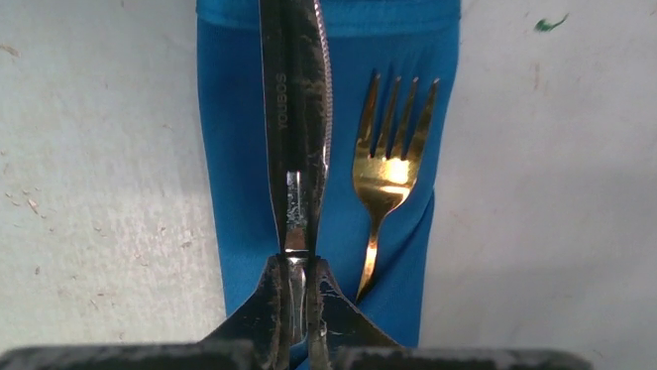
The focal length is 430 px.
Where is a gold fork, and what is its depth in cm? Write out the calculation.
Location: (385, 168)
Edge pixels: (353, 181), (408, 193)
Span in the image = √((408 − 353)² + (193 − 181)²) = 56 px
Actual span ≈ 2.1 cm
Distance = focal length × actual span ÷ span in the image = 430 × 2.1 ÷ 56 = 16.1 cm
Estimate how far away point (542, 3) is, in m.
0.15
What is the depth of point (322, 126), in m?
0.11
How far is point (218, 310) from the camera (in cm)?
19.3
